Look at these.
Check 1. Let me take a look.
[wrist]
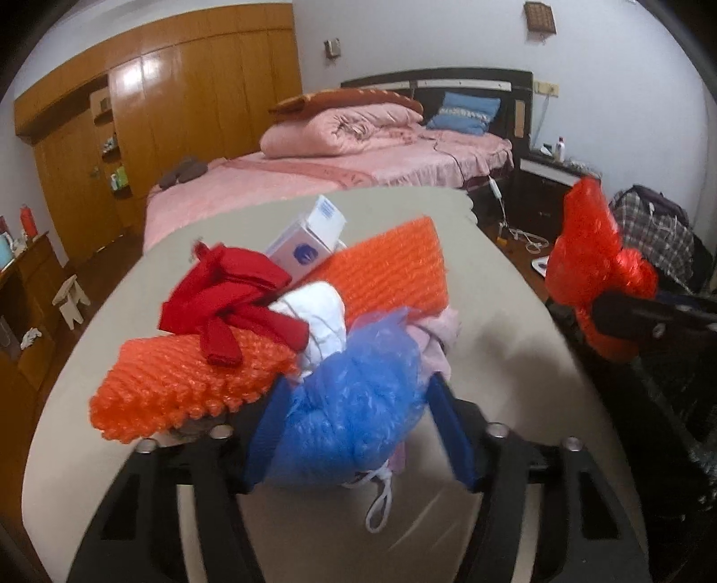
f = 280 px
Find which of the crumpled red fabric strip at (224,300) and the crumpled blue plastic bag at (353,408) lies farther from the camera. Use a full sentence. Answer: Of the crumpled red fabric strip at (224,300) and the crumpled blue plastic bag at (353,408), the more remote from the camera is the crumpled red fabric strip.
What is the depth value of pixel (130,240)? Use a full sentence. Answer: From where the picture was taken, pixel (130,240) is about 217.5 cm away.
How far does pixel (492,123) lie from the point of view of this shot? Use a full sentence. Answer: Pixel (492,123) lies at roughly 131.1 cm from the camera.
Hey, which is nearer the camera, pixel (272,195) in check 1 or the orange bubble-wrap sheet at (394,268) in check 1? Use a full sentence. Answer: In the comparison between pixel (272,195) in check 1 and the orange bubble-wrap sheet at (394,268) in check 1, the closer to the camera is the orange bubble-wrap sheet at (394,268) in check 1.
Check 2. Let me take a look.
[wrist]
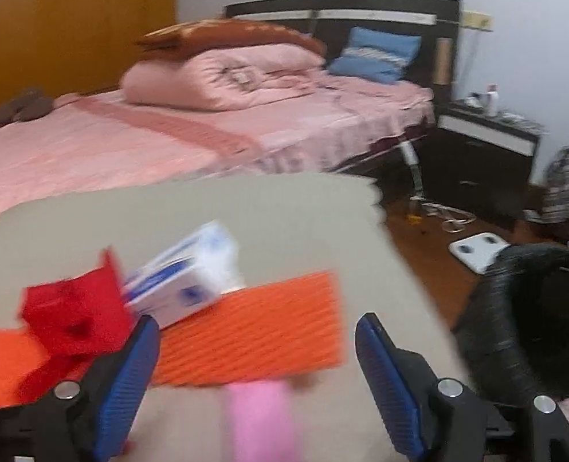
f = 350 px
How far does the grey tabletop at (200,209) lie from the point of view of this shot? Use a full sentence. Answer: The grey tabletop at (200,209) appears at a camera distance of 43.8 cm.
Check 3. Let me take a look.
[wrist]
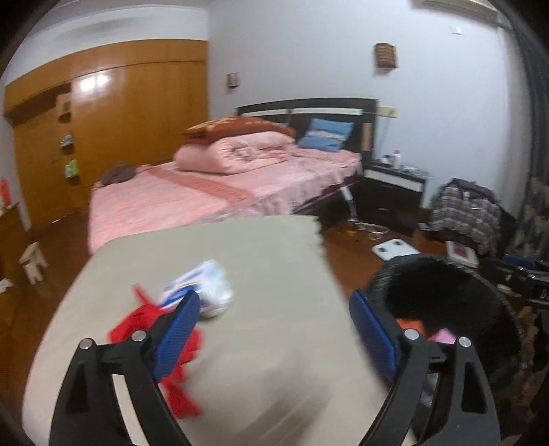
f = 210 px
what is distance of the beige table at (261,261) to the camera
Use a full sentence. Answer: The depth of the beige table at (261,261) is 39.1 cm.
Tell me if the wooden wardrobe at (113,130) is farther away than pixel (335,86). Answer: yes
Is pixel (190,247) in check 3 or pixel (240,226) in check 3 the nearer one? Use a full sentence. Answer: Comparing pixel (190,247) in check 3 and pixel (240,226) in check 3, the smaller distance from the camera belongs to pixel (190,247) in check 3.
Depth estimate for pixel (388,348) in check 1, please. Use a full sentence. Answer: Along the camera's viewing axis, pixel (388,348) in check 1 is 11.0 cm out.
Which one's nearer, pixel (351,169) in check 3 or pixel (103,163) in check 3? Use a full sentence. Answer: Weighing pixel (351,169) in check 3 against pixel (103,163) in check 3 for camera distance, the nearer is pixel (351,169) in check 3.
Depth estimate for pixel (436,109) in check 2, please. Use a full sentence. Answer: The camera depth at pixel (436,109) in check 2 is 143.9 cm.
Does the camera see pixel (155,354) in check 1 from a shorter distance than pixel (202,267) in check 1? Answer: yes
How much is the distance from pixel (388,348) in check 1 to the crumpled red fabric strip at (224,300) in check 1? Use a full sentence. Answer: A straight line from pixel (388,348) in check 1 to the crumpled red fabric strip at (224,300) in check 1 would be 9.4 cm long.
